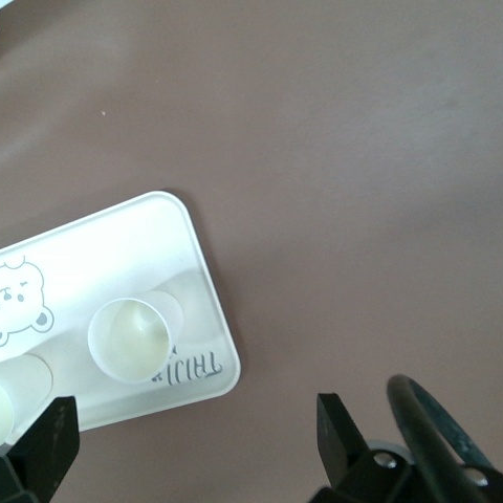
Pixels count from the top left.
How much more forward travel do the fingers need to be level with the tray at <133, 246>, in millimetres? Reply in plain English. The approach-axis offset between the TCP and the tray at <133, 246> is 270 millimetres.
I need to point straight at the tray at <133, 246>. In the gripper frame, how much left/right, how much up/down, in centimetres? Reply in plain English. To line the gripper up with the tray at <133, 246> in its own frame, it should move 8.2 centimetres left and 3.6 centimetres up.
